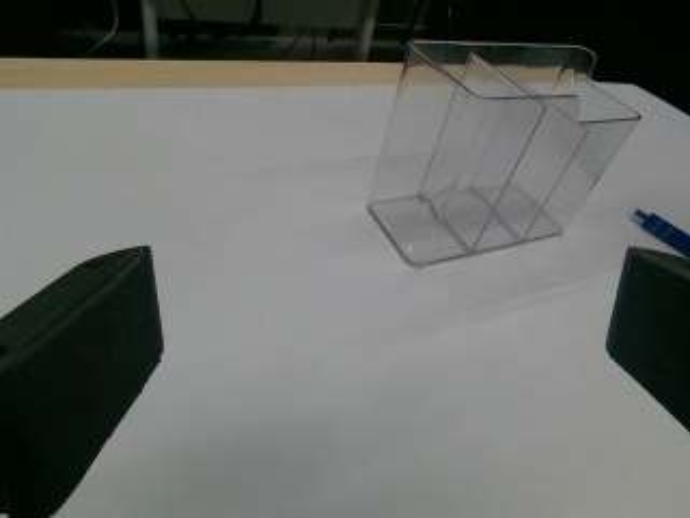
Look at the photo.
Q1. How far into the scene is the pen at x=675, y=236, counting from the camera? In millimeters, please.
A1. 322 mm

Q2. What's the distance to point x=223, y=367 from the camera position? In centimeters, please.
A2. 19.9 cm

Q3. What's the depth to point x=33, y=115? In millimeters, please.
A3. 306 mm

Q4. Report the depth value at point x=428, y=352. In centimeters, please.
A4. 22.3 cm

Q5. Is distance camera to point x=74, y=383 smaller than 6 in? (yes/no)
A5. yes

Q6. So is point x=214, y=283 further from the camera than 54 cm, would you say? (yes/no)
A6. no

